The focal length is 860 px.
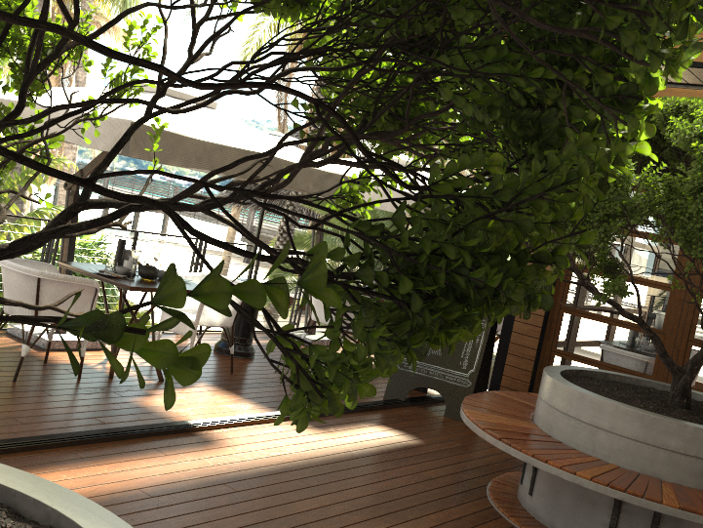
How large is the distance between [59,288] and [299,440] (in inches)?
77.0

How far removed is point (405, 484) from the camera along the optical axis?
18.0 feet

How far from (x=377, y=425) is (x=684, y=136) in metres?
3.44

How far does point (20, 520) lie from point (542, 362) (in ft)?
24.9

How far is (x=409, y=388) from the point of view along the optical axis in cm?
778

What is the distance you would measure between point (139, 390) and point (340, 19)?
17.6 ft

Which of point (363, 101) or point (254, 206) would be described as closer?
point (363, 101)

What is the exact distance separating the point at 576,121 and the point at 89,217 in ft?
182

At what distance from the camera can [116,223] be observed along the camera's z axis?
2066 millimetres

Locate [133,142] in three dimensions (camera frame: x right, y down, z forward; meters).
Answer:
(-1.32, -0.73, 5.18)

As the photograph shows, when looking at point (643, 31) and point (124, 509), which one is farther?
point (124, 509)

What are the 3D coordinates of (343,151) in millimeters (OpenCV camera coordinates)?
(-14, -208, 1593)

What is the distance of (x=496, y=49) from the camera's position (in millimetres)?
1148

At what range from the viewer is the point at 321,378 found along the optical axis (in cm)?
88

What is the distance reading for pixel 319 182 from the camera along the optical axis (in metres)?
6.61

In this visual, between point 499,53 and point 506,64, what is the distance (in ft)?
0.08

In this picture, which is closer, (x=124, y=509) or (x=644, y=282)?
(x=124, y=509)

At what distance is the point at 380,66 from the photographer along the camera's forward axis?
1928mm

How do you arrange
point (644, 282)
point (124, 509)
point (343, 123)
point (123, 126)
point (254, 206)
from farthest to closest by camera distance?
point (254, 206) > point (644, 282) > point (123, 126) > point (124, 509) > point (343, 123)

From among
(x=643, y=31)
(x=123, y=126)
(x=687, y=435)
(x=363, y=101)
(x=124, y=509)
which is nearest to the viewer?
(x=643, y=31)

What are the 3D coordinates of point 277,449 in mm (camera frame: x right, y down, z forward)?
(-479, 1196, 5644)

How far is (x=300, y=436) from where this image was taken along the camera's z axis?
6049mm

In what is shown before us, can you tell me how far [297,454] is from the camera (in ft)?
18.5
